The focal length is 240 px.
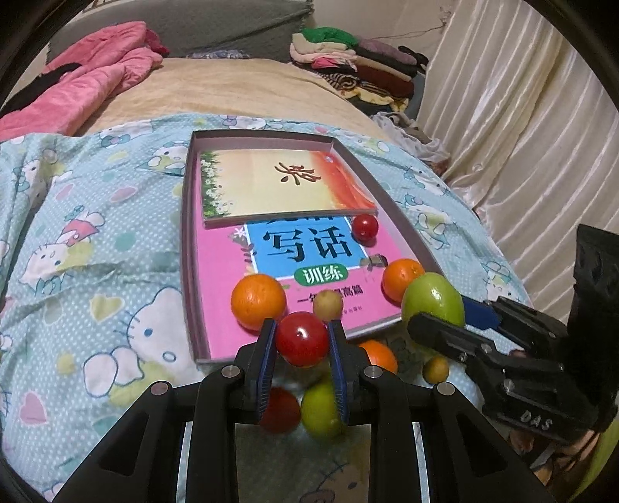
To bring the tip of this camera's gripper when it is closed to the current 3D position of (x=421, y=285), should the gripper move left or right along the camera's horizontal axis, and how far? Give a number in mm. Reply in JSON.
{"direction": "right", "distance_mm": 72}

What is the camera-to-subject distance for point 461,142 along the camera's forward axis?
45.09 inches

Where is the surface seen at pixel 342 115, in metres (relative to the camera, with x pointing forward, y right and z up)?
(0.587, 0.111, 0.431)

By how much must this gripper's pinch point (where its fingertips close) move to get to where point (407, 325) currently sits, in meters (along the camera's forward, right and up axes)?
(0.006, 0.064, -0.003)

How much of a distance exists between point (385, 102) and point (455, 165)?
2.153ft

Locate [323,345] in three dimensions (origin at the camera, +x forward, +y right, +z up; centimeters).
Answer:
(10.5, 0.9, -3.7)

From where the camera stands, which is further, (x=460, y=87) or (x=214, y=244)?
(x=460, y=87)

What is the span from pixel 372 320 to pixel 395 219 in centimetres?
13.3

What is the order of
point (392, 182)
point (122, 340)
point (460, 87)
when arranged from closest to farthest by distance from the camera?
1. point (122, 340)
2. point (392, 182)
3. point (460, 87)

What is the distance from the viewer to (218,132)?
0.925ft

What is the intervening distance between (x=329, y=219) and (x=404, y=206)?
139 mm

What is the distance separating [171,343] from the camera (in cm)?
14.2

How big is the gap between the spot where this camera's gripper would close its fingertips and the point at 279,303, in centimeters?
3.0

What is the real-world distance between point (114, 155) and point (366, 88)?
1618 mm

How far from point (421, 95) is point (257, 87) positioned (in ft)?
4.624

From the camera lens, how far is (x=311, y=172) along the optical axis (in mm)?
294

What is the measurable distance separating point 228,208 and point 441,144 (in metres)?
1.477

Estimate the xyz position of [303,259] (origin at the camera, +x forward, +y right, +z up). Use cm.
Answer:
(21.5, -0.1, 0.5)

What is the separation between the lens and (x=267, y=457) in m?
0.116

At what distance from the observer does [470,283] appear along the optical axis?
0.267m

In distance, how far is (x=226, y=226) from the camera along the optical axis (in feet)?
0.706

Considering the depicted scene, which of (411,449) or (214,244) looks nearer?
(411,449)

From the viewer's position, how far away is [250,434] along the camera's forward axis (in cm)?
12.0

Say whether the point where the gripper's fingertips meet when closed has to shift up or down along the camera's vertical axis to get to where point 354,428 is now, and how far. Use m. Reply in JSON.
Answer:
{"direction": "down", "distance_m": 0.086}

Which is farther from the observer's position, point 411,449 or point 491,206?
point 491,206

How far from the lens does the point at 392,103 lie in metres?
1.340

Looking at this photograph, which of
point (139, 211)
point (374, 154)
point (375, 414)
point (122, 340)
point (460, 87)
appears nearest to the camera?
point (375, 414)
